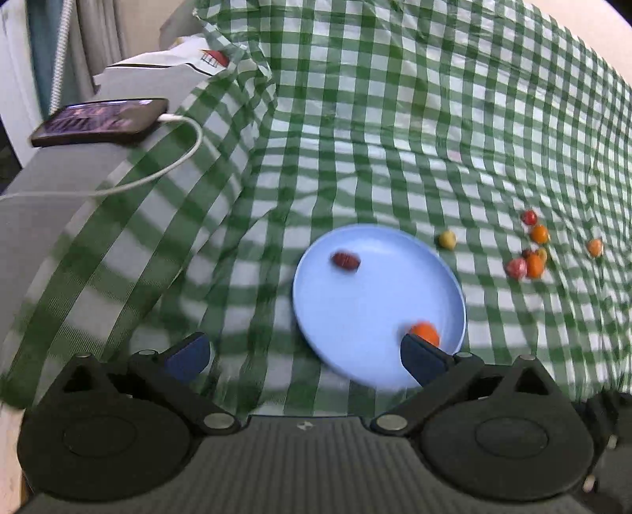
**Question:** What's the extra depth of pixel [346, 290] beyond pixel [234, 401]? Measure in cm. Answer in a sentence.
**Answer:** Along the viewing axis, pixel [346, 290] lies beyond pixel [234, 401] by 9.7cm.

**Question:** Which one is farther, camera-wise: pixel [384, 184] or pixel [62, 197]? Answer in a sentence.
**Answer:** Between pixel [384, 184] and pixel [62, 197], the greater distance from the camera belongs to pixel [384, 184].

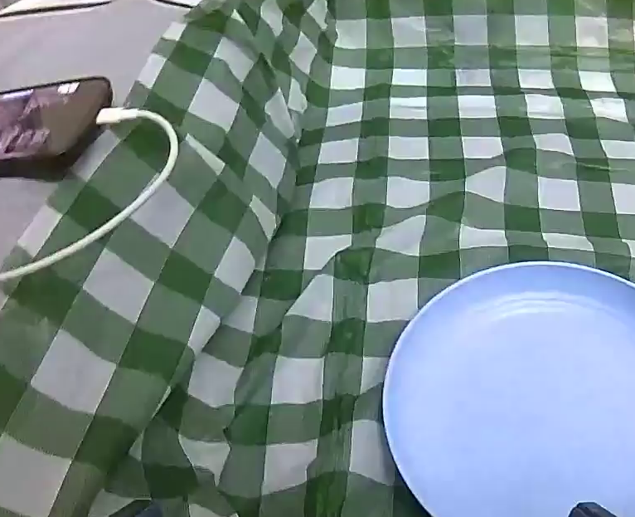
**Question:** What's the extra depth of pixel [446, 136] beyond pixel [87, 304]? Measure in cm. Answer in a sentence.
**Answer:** Along the viewing axis, pixel [446, 136] lies beyond pixel [87, 304] by 22.9cm.

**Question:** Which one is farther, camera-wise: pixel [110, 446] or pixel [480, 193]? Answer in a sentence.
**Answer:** Between pixel [110, 446] and pixel [480, 193], the greater distance from the camera belongs to pixel [480, 193].

